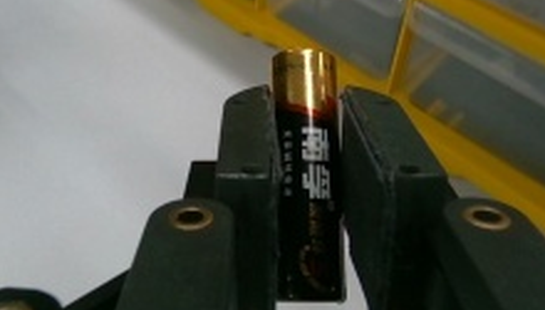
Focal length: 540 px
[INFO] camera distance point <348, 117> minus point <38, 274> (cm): -21.8
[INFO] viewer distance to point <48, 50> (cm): 41.5
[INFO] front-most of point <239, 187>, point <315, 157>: point <239, 187>
